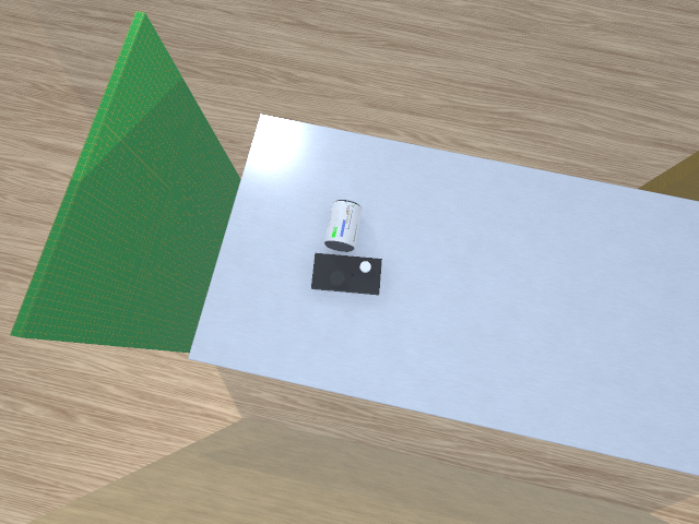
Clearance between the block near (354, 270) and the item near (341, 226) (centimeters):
1.2
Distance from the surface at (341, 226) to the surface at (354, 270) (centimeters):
11.0
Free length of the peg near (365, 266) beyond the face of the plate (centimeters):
1.3
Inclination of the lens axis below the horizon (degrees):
77
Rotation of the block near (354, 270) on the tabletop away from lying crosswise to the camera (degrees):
5
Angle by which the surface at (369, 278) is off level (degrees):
1
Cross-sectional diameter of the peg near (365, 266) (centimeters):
2.6
